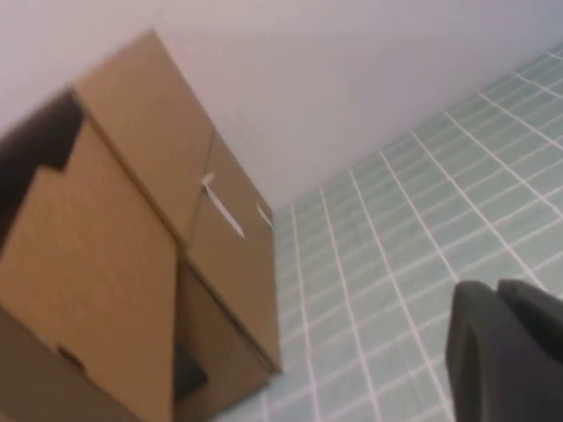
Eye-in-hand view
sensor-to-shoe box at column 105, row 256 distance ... 34 centimeters.
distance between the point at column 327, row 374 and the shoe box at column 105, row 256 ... 22 centimeters.
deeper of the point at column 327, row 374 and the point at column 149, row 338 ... The point at column 327, row 374.
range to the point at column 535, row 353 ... 7 centimeters.
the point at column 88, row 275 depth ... 31 centimeters.
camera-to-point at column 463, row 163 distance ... 60 centimeters.
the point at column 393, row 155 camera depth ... 73 centimeters.
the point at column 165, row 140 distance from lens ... 53 centimeters.
